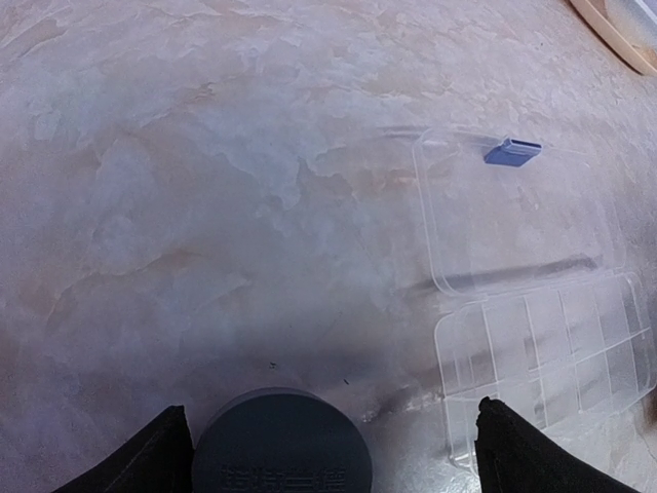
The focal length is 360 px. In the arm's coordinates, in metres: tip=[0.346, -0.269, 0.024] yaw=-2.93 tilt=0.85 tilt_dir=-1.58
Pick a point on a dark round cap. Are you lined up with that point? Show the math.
Dark round cap: at (281, 441)
Going straight down, the gripper lands at: (334, 426)
Error right in the image ≈ -0.015 m
Error up in the image ≈ -0.003 m
Image right, in the arm's axes = (cos(yaw), sin(yaw)) = (cos(-2.93), sin(-2.93)) = (-0.978, -0.210)
Image up, in the arm's axes = (-sin(yaw), cos(yaw)) = (0.210, -0.978)
Move = error right × image right + error up × image up = -0.015 × (-0.978, -0.210) + (-0.003) × (0.210, -0.978) = (0.014, 0.006) m
Goal = tip + move = (0.346, -0.269) + (0.014, 0.006) = (0.360, -0.263) m
Distance to move = √(0.014² + 0.006²) = 0.015 m
Lined up (within 0.02 m)? 0.015 < 0.02, so yes
